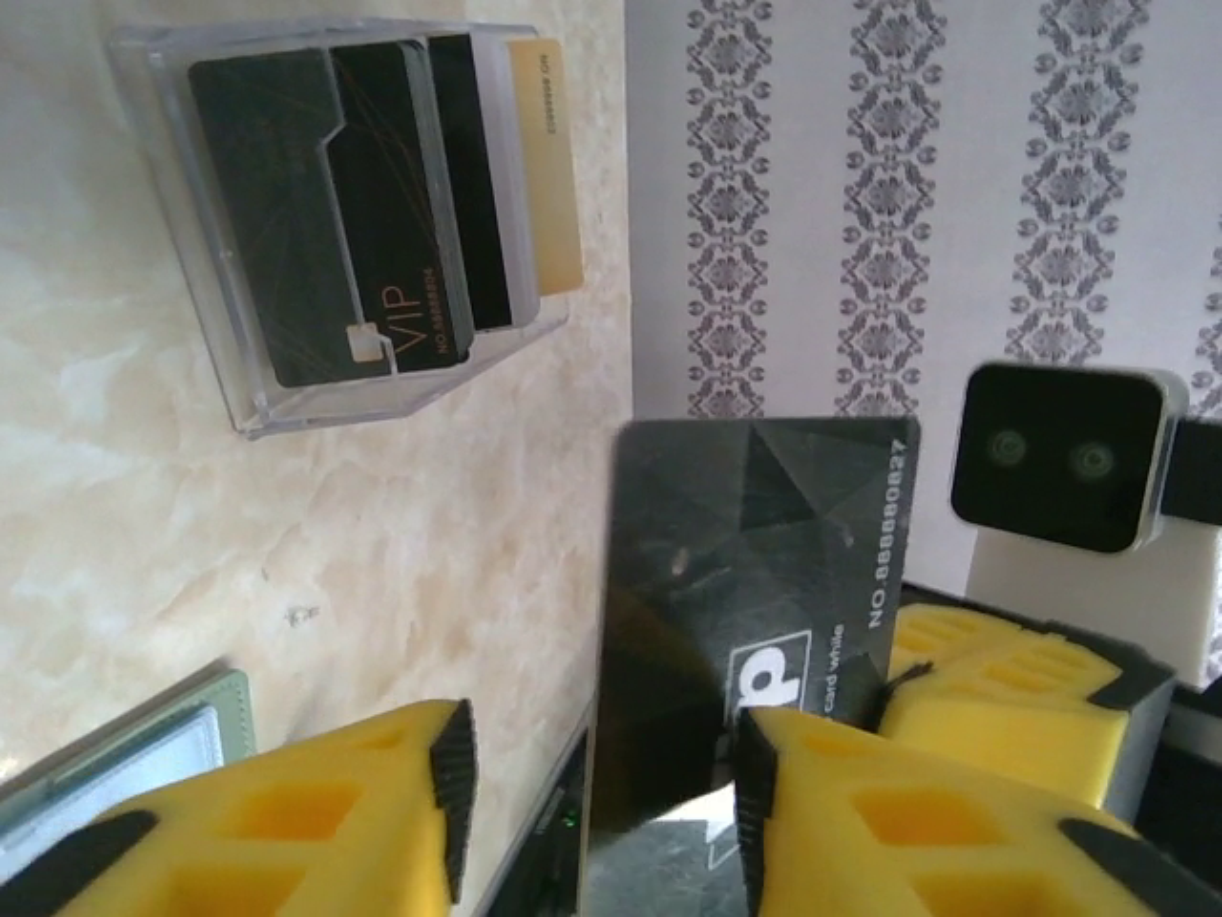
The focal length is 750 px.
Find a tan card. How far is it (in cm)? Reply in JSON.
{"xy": [545, 191], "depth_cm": 25.8}
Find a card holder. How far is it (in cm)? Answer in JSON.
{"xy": [115, 757], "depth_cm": 17.7}
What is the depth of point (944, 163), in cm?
59.7
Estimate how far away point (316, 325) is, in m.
0.21
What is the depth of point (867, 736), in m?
0.08
